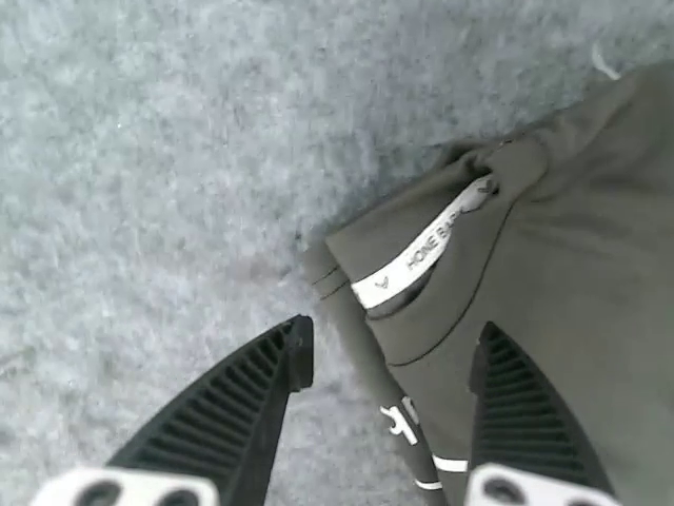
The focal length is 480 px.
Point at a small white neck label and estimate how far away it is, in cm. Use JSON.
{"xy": [421, 248], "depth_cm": 15.3}
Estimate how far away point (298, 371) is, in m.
0.118
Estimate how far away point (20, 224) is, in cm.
17.7
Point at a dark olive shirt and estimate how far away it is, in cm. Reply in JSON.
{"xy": [570, 264], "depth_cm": 15.0}
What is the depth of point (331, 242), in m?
0.161
